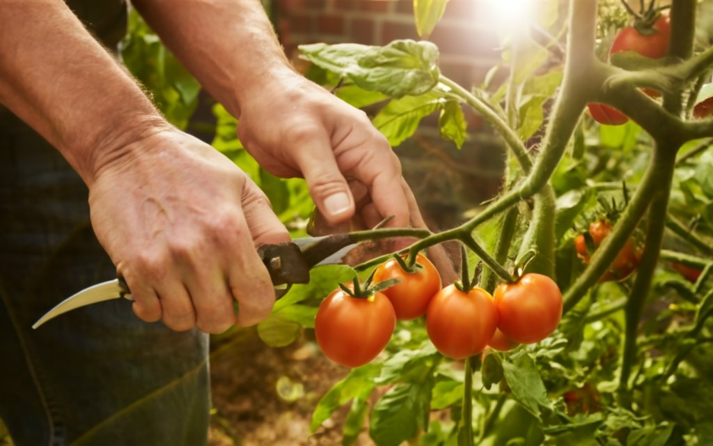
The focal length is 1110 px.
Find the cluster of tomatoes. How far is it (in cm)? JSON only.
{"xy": [441, 309], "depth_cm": 65.5}
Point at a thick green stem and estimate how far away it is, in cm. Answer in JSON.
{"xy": [647, 264], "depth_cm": 78.8}
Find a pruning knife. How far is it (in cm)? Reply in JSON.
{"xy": [271, 256], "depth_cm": 64.6}
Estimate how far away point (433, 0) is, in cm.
75.9
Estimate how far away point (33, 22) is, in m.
0.693
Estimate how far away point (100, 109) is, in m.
0.683
